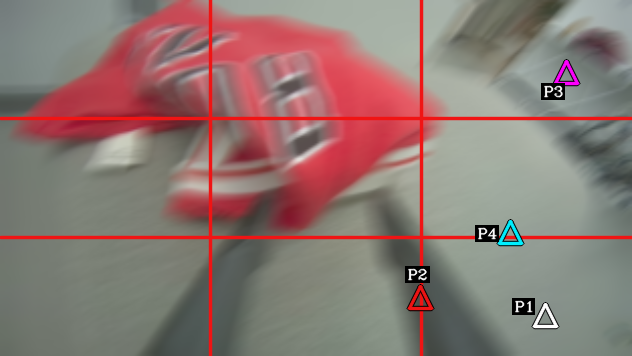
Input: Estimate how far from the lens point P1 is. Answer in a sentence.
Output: The depth is 0.200 m.
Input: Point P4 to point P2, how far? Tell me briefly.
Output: Approximately 0.258 m.
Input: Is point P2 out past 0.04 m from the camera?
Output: yes
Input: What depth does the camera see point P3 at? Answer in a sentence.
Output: It's 2.398 m away.
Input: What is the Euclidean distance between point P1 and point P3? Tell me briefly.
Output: 3.576 m
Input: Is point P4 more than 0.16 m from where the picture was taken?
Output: yes
